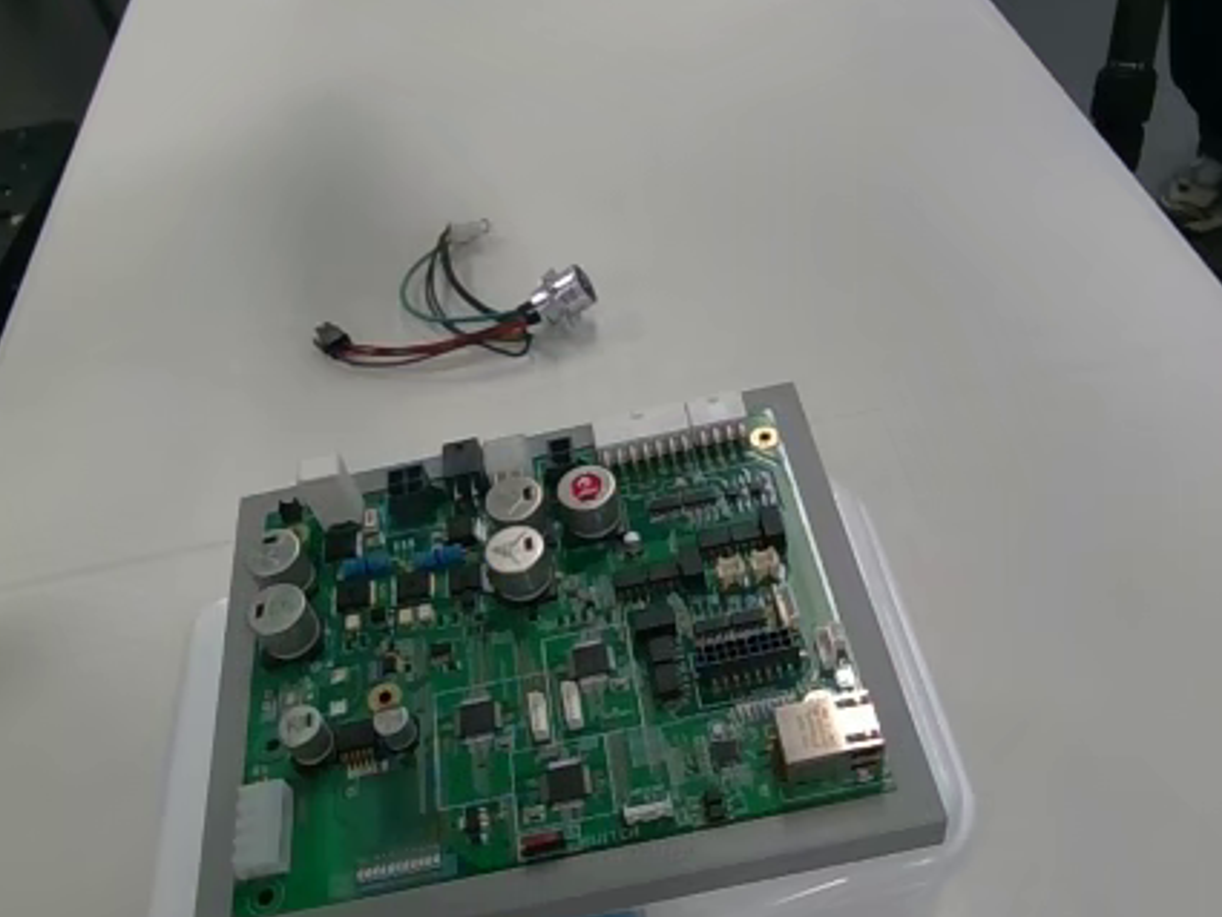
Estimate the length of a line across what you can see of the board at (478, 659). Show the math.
Real span ~ 17.0 cm
Edge pixels: (251, 703), (830, 591)
Span in the image = sqrt((830 - 251)**2 + (703 - 591)**2) = 590 px
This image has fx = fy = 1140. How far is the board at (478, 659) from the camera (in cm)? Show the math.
Distance = focal length * real span / span in the image = 1140 * 17.0 / 590 = 32.8 cm
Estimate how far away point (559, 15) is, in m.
0.915
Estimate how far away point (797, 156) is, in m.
0.727
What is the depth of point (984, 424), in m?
0.548
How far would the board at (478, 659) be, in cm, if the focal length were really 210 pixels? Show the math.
Distance = focal length * real span / span in the image = 210 * 17.0 / 590 = 6.1 cm
